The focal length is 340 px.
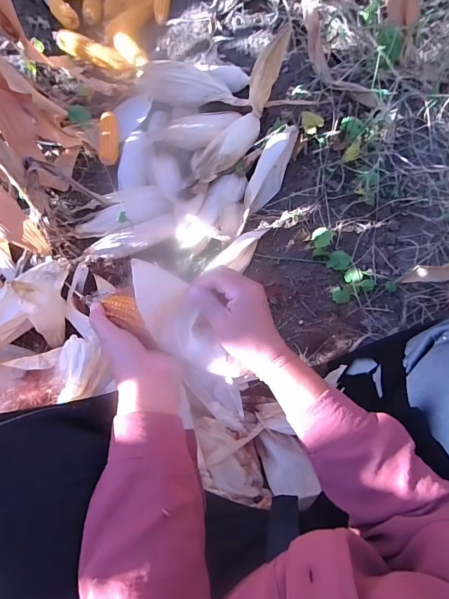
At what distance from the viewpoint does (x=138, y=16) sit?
96.7 centimetres

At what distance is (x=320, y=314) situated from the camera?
0.733m

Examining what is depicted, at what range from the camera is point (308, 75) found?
0.803 m

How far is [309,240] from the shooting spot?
2.415ft

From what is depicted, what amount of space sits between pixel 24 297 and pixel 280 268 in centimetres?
49.4

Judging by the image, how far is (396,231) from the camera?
73.3 centimetres

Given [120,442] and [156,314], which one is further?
[156,314]

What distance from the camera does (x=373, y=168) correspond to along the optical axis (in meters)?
0.703

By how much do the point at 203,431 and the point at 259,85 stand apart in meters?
0.661

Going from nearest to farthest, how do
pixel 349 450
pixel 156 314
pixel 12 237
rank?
1. pixel 349 450
2. pixel 156 314
3. pixel 12 237

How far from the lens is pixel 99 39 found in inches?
38.53

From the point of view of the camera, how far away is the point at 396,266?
0.727m

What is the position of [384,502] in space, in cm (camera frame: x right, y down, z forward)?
(14.5, 18.5, 31.1)

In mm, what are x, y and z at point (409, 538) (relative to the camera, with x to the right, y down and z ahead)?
(153, 197, 282)

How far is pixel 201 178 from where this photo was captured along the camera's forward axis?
745mm

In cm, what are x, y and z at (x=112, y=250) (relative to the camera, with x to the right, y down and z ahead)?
(-24.4, -10.7, 74.7)

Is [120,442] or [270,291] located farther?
[270,291]

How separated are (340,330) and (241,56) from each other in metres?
0.734

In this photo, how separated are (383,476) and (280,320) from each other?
0.433 meters

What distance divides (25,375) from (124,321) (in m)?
0.335

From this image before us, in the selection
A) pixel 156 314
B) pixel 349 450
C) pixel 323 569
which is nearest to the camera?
pixel 323 569

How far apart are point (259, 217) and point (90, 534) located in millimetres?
657

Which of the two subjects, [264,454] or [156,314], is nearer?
[156,314]
